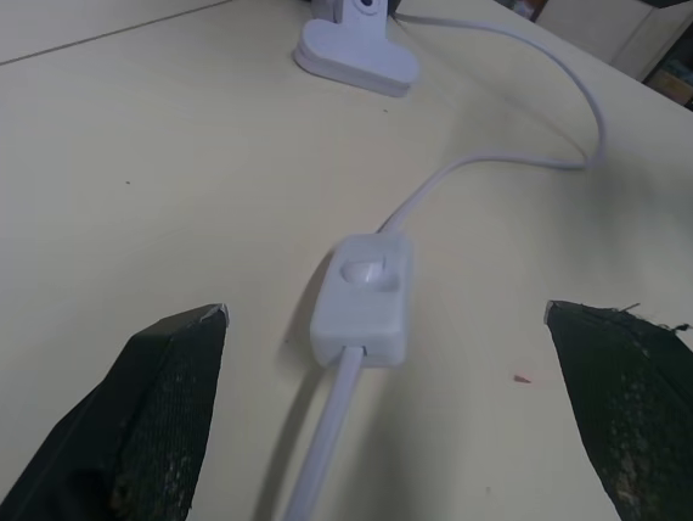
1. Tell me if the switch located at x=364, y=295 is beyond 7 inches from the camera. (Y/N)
N
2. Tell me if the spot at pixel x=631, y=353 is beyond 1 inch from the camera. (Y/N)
Y
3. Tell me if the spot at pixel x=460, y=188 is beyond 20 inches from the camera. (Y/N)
N
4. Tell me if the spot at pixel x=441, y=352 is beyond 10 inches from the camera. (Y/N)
N
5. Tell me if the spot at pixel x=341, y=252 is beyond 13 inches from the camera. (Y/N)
N
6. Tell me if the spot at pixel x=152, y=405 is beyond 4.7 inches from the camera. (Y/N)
N
